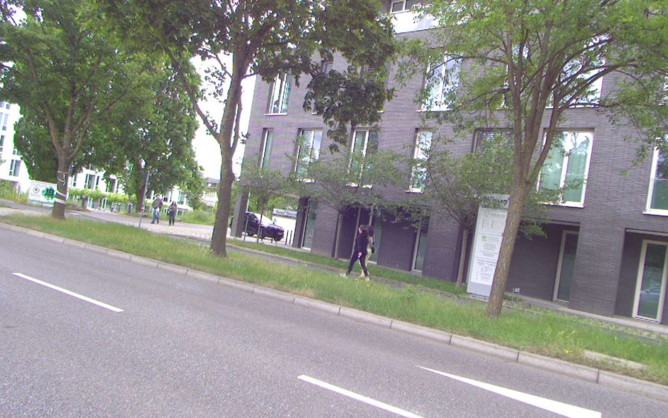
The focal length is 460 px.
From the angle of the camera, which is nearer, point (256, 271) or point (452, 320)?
point (452, 320)

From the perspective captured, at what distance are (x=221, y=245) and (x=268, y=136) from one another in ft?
47.2

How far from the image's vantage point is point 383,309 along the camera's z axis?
25.7ft

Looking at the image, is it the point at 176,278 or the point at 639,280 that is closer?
the point at 176,278

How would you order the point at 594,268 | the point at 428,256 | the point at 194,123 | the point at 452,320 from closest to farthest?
the point at 452,320
the point at 594,268
the point at 428,256
the point at 194,123

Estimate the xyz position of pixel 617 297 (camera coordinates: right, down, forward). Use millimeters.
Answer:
(9539, 2855, 14988)

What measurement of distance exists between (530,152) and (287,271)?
20.9 ft

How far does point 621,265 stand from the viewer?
1483 cm

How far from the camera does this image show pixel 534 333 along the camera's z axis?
720 centimetres

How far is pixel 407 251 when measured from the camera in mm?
21167

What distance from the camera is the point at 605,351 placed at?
6.99 m

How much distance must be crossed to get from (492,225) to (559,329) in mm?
5496

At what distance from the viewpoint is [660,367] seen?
6177 millimetres

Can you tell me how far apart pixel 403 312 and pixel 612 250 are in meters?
10.9

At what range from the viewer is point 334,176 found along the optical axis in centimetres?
1686

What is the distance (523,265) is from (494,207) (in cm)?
605

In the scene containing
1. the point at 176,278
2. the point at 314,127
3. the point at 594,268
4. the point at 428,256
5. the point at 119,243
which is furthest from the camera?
the point at 314,127

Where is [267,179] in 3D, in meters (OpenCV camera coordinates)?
(-3.03, -1.30, 21.07)

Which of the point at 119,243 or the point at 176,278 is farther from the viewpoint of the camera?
the point at 119,243

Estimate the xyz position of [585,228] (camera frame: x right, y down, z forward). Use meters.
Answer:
(8.67, 0.66, 15.50)

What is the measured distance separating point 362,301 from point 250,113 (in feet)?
68.2

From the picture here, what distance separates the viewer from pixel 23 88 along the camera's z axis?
20.3m

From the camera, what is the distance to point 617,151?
49.9 feet
